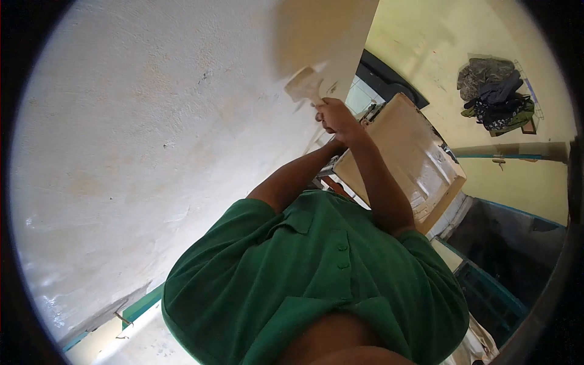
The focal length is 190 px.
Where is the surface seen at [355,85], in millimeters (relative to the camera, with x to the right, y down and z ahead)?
(671, -1112, 1830)

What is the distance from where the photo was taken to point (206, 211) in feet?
2.33

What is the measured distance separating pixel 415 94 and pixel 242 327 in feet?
6.82

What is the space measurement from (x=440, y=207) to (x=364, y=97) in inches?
69.65

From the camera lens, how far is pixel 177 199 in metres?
0.45

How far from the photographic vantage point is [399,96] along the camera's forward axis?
1.271ft

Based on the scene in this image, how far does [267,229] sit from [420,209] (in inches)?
17.24

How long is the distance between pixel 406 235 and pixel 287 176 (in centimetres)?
27.1

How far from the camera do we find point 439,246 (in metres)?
1.66

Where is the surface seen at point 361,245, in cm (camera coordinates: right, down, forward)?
(8.7, 8.4, 23.1)

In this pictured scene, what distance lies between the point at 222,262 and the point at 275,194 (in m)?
0.22

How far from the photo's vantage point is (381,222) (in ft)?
1.07

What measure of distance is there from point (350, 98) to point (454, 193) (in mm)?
1866

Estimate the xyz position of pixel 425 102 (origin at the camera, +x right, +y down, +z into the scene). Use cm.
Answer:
(127.8, -80.6, 139.5)

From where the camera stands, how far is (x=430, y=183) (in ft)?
1.43

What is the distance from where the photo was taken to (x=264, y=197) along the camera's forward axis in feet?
1.24

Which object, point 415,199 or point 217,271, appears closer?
point 217,271

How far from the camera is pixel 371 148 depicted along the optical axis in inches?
12.85

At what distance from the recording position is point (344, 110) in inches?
13.06
